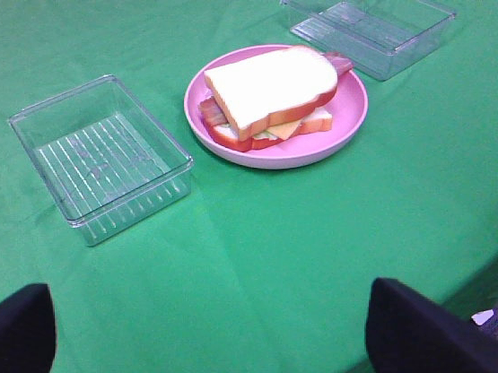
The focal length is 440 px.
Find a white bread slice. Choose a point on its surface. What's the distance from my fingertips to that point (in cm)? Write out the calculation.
Where the fingertips would meet: at (209, 312), depth ≈ 12.1 cm
White bread slice: at (266, 90), depth ≈ 49.6 cm
Forward = object depth − fingertip depth = 49.6 − 12.1 = 37.5 cm
Right of the fingertips ≈ 6.3 cm
Down from the fingertips ≈ -15.0 cm
Distance = √(forward² + right² + down²) = √(37.5² + 6.3² + (-15.0)²) = 40.9 cm
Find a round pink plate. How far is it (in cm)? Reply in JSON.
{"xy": [303, 150], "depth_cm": 49.7}
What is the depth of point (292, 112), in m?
0.481
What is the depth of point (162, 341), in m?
0.370
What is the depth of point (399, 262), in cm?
40.3
